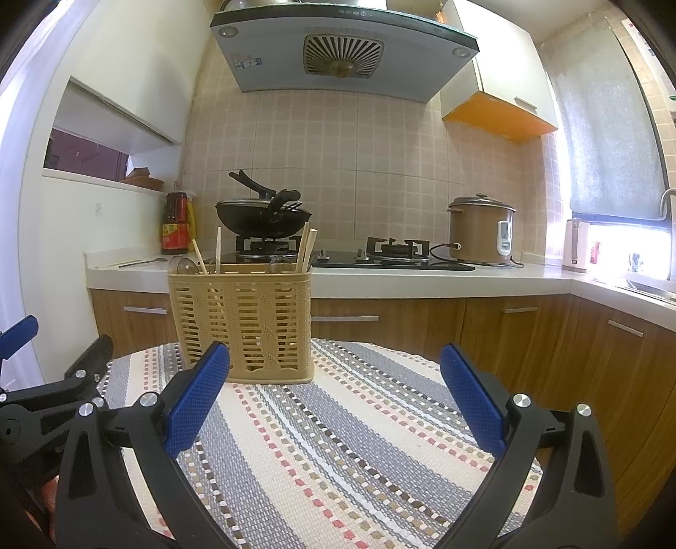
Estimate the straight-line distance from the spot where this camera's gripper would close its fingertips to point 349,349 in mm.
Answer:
293

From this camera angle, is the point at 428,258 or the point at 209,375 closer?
the point at 209,375

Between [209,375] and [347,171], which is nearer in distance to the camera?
[209,375]

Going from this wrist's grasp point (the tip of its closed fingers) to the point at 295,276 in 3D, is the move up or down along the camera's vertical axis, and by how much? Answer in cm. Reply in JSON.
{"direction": "up", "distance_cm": 3.5}

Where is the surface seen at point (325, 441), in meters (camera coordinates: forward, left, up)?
(0.214, 0.010, -0.160)

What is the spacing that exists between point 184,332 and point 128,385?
4.86 inches

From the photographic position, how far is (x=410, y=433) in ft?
0.72

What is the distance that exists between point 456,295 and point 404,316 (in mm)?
130

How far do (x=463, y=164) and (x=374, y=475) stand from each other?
1304 mm

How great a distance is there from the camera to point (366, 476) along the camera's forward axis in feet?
0.56

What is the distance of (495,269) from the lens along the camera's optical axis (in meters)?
0.68

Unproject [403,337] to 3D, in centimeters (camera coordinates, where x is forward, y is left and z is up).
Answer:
(56.8, -15.3, -14.2)

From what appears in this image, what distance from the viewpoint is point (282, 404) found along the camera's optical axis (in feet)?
0.88

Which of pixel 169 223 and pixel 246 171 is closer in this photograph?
pixel 169 223

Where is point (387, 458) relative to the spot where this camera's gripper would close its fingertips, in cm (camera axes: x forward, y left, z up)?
(6.1, -4.5, -12.9)

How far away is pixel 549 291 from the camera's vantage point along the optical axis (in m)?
0.58

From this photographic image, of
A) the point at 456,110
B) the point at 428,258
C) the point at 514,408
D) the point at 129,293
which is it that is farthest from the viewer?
the point at 456,110

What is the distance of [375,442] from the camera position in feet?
0.70

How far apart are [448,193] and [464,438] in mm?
1131

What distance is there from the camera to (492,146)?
108.3 cm

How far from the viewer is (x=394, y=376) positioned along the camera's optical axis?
1.085 feet

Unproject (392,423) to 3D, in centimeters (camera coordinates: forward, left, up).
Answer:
(23.8, -5.9, -15.6)

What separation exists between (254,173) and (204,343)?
2.978ft

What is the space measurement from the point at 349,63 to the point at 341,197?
1.889 feet

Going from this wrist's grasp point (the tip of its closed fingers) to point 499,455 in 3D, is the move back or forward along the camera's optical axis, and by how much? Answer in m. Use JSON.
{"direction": "back", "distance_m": 0.081}

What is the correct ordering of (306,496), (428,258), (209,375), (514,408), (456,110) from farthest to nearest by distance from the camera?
(456,110)
(428,258)
(306,496)
(209,375)
(514,408)

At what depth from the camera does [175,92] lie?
748 mm
